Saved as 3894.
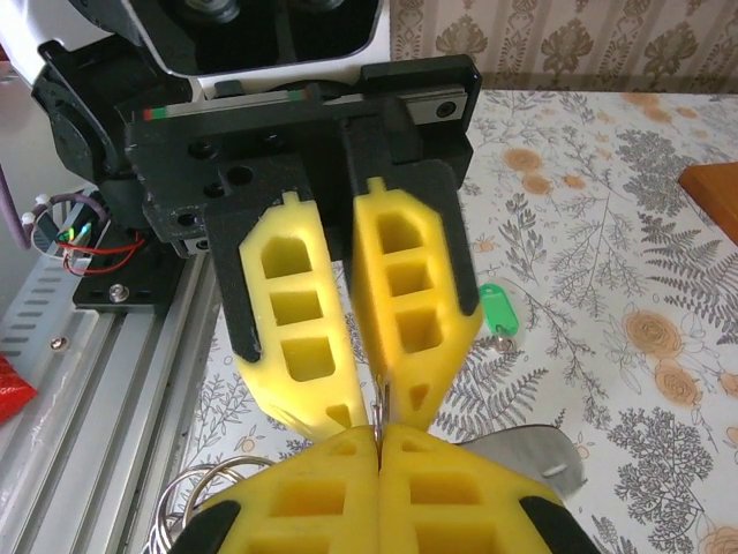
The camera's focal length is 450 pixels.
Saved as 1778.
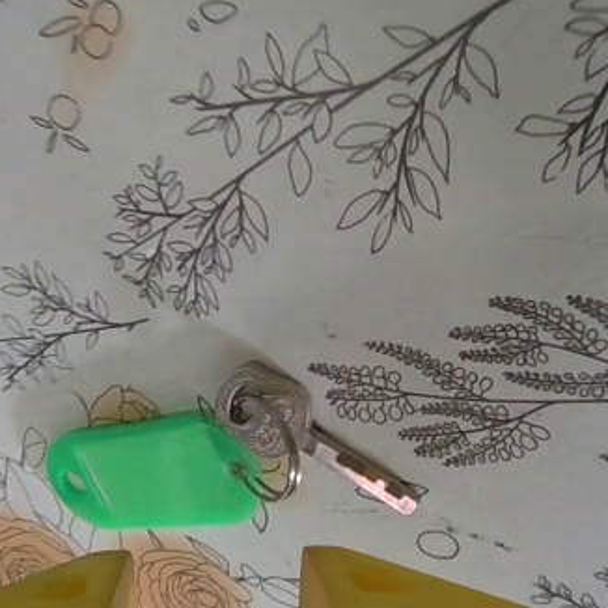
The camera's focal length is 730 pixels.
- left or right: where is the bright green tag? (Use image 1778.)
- Left.
